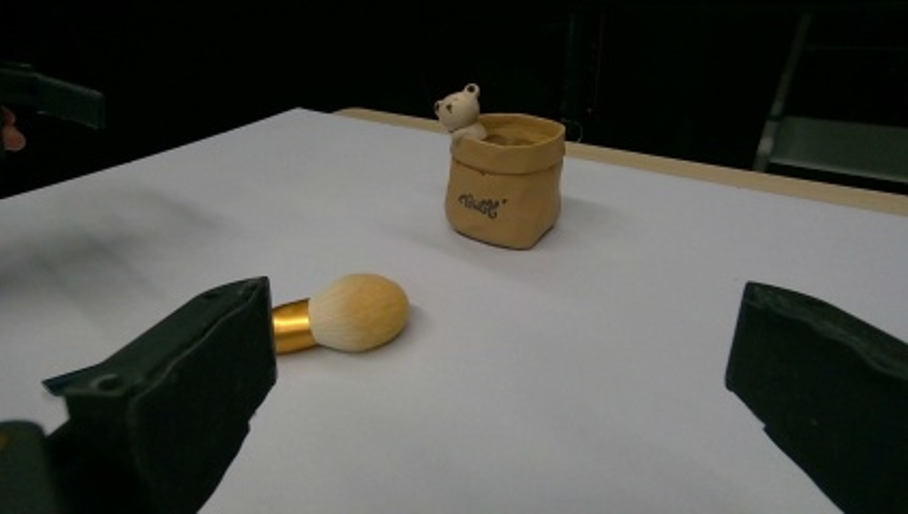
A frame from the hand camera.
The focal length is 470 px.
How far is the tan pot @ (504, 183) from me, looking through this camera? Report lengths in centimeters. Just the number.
30.4
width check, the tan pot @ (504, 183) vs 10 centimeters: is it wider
nope
